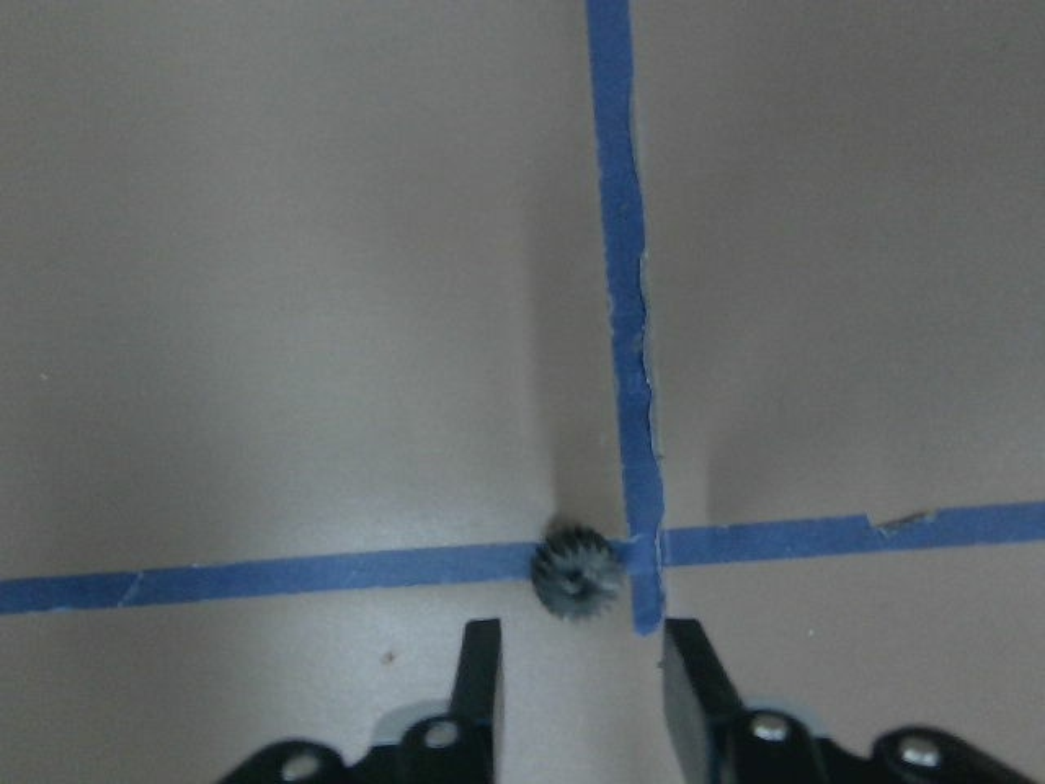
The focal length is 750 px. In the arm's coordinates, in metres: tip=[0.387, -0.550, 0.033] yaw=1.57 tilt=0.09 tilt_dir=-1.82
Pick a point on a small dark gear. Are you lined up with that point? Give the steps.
Small dark gear: at (575, 567)
Spot straight below the gripper: (585, 612)
Error right in the image ≈ -0.002 m
Error up in the image ≈ 0.012 m
Image right, in the arm's axes = (cos(yaw), sin(yaw)) = (cos(1.57), sin(1.57)) = (0.001, 1.000)
Image up, in the arm's axes = (-sin(yaw), cos(yaw)) = (-1.000, 0.001)
Move = error right · image right + error up · image up = -0.002 · (0.001, 1.000) + 0.012 · (-1.000, 0.001) = (-0.012, -0.002) m
Target = tip + move = (0.387, -0.550) + (-0.012, -0.002) = (0.375, -0.552) m
Distance to move = √((-0.012)² + (-0.002)²) = 0.012 m
Lined up (within 0.02 m)? 0.012 < 0.02, so yes
